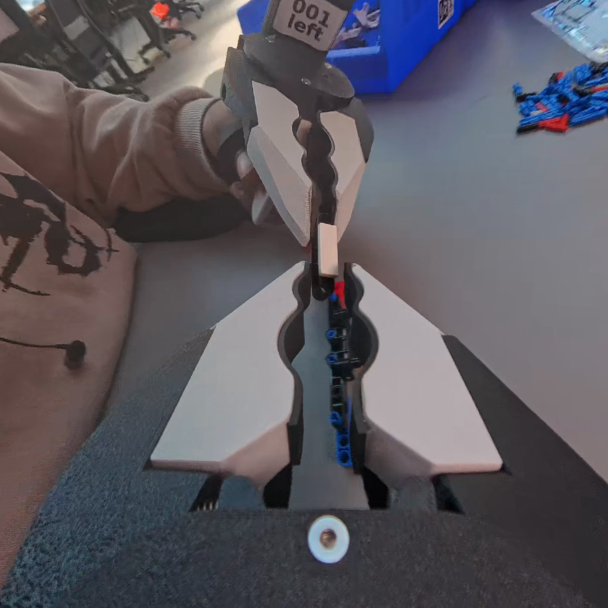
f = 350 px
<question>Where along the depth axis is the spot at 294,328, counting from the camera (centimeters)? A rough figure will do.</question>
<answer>10 cm.</answer>
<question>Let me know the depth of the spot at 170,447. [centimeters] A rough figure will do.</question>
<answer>7 cm.</answer>
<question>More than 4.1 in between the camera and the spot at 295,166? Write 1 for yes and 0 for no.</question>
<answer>1</answer>
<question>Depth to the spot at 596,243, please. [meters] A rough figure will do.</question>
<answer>0.19 m.</answer>
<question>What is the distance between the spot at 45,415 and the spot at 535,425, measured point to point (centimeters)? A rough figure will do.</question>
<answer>27 cm.</answer>
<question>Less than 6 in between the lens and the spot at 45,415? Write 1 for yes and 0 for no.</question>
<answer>0</answer>
